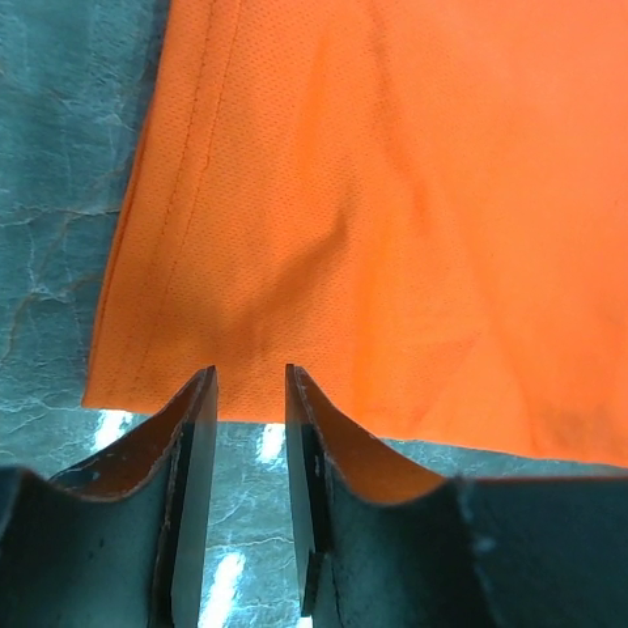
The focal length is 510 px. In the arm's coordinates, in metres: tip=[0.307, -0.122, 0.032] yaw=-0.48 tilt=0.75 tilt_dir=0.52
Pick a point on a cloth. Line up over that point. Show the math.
Cloth: at (397, 196)
Where the gripper would land: (221, 358)
Offset right in the picture ≈ 0.067 m
Offset up in the picture ≈ 0.051 m
Picture right, in the arm's axes = (cos(yaw), sin(yaw)) = (cos(-0.48), sin(-0.48)) = (0.887, -0.462)
Picture up, in the arm's axes = (-sin(yaw), cos(yaw)) = (0.462, 0.887)
Move = offset right × picture right + offset up × picture up = 0.067 × (0.887, -0.462) + 0.051 × (0.462, 0.887) = (0.083, 0.014) m
New position = tip + move = (0.307, -0.122) + (0.083, 0.014) = (0.390, -0.108) m
Distance to move = √(0.083² + 0.014²) = 0.084 m
Lined up to begin with (within 0.02 m)? 0.084 ≥ 0.02, so no
